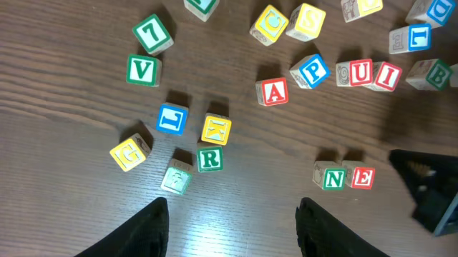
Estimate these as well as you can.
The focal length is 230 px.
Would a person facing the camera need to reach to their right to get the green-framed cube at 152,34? yes
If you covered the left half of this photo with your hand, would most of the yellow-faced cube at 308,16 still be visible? yes
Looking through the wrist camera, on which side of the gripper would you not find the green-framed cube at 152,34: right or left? right
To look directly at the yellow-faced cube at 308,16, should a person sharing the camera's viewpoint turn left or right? right
